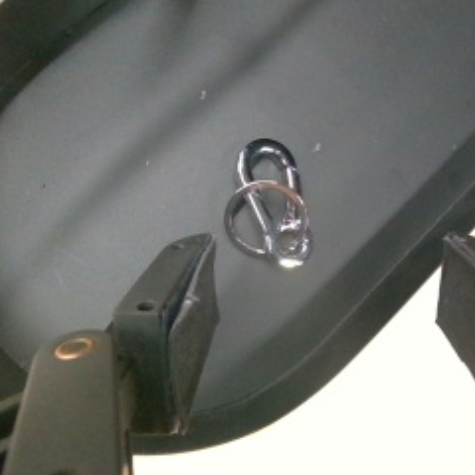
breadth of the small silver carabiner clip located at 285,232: 0.029 meters
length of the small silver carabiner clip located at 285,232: 0.045 meters
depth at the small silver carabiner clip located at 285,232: 0.166 meters
